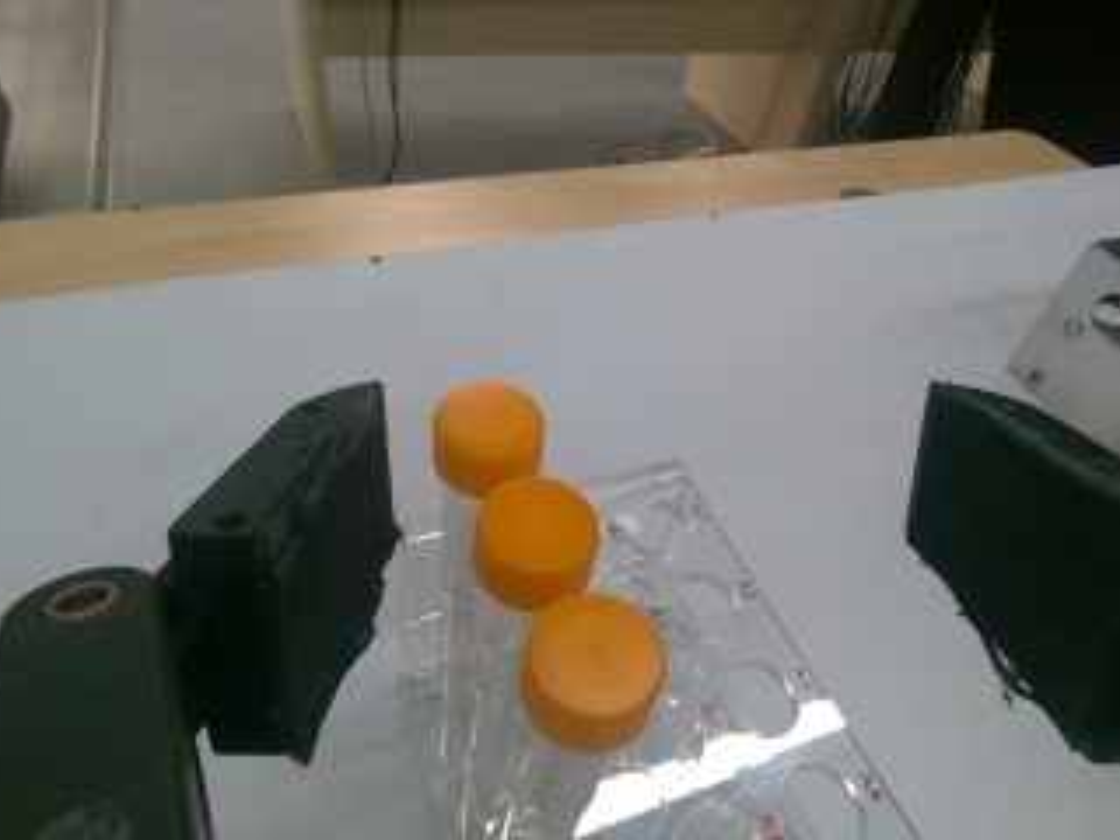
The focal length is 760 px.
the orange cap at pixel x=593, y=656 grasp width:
2.0 centimeters
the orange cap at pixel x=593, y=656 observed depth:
10.9 centimeters
